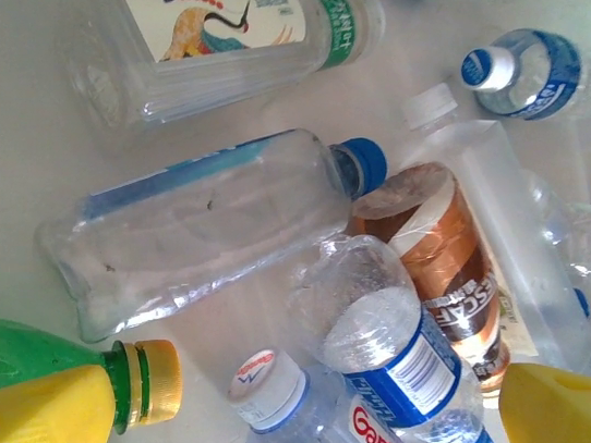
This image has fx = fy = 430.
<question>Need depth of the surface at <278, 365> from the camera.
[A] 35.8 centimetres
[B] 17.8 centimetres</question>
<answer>B</answer>
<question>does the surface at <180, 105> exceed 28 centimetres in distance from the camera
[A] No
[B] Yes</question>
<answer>A</answer>
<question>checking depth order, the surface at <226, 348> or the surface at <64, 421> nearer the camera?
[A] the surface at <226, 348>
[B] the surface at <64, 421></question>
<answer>B</answer>
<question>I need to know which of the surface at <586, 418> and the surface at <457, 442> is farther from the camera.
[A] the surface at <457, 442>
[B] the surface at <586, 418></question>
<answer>A</answer>
